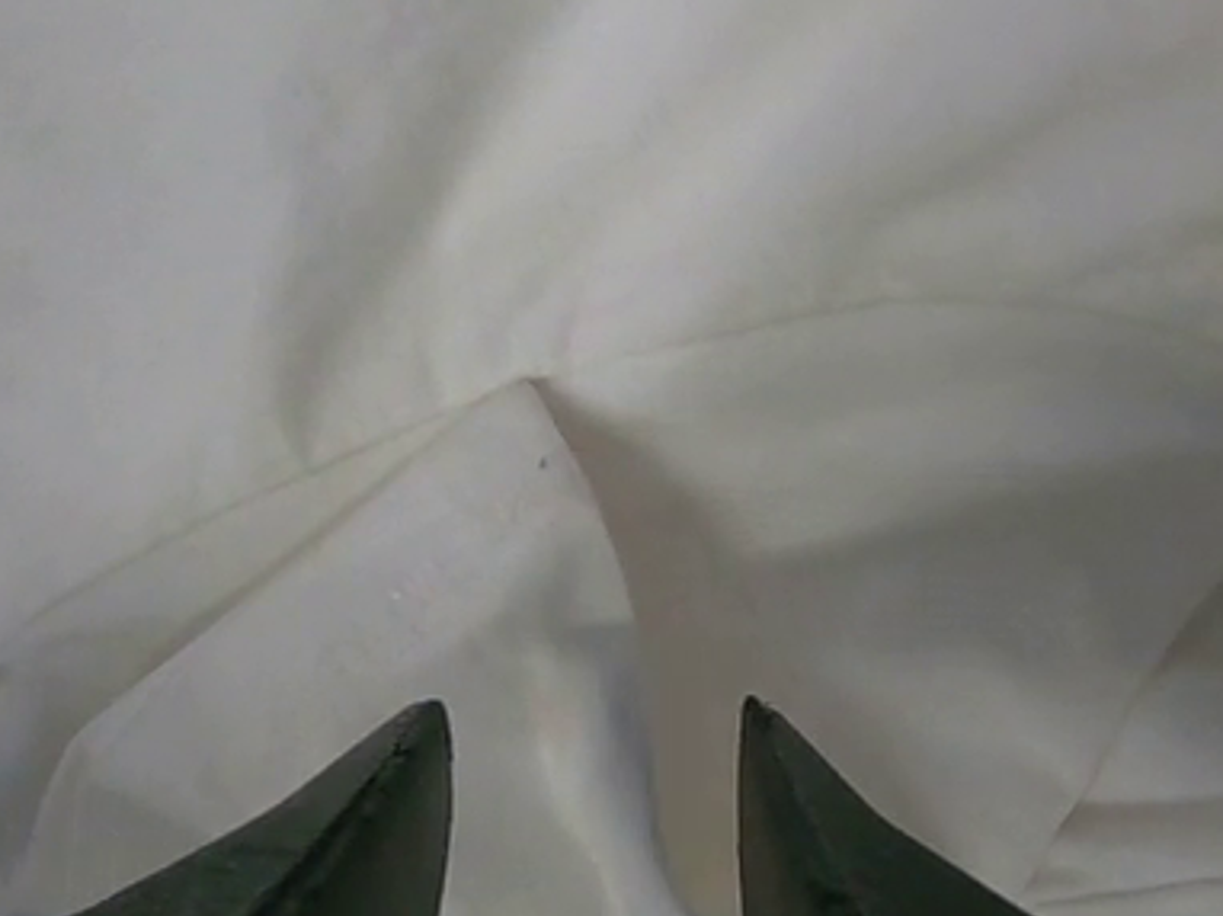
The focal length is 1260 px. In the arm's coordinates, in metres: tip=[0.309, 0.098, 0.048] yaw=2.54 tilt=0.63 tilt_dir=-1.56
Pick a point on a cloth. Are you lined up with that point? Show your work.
Cloth: at (590, 283)
Where the gripper would land, going straight down: (700, 619)
Gap right in the picture ≈ -0.016 m
Gap up in the picture ≈ 0.047 m
Picture right, in the arm's axes = (cos(yaw), sin(yaw)) = (cos(2.54), sin(2.54)) = (-0.824, 0.566)
Picture up, in the arm's axes = (-sin(yaw), cos(yaw)) = (-0.566, -0.824)
Move = gap right × picture right + gap up × picture up = -0.016 × (-0.824, 0.566) + 0.047 × (-0.566, -0.824) = (-0.013, -0.048) m
New position = tip + move = (0.309, 0.098) + (-0.013, -0.048) = (0.296, 0.050) m
Distance to move = √((-0.013)² + (-0.048)²) = 0.050 m
Lined up (within 0.02 m)? 0.050 ≥ 0.02, so no
